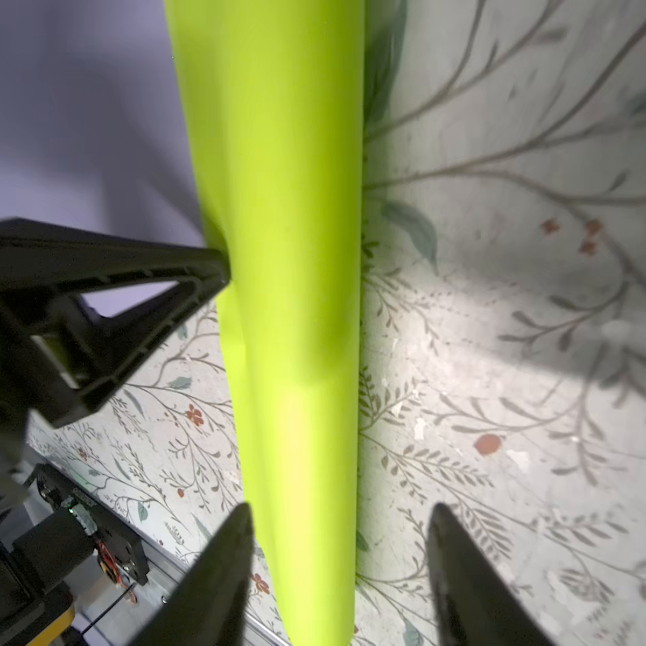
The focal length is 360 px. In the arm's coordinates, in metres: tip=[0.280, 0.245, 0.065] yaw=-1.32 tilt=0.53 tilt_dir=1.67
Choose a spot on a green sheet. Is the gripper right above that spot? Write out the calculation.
Green sheet: pixel (268, 61)
Where the gripper would land: (421, 405)
Gap right in the picture ~ -0.037 m
Gap up in the picture ~ 0.105 m
Picture right, in the arm's axes = (cos(yaw), sin(yaw)) = (cos(-1.32), sin(-1.32)) = (0.248, -0.969)
Picture up, in the arm's axes = (-sin(yaw), cos(yaw)) = (0.969, 0.248)
Move = gap right * picture right + gap up * picture up = -0.037 * (0.248, -0.969) + 0.105 * (0.969, 0.248) = (0.093, 0.062) m
New position = tip + move = (0.280, 0.245) + (0.093, 0.062) = (0.373, 0.307) m
Distance to move = sqrt(0.093**2 + 0.062**2) = 0.112 m
Lined up (within 0.02 m)? 0.112 >= 0.02, so no
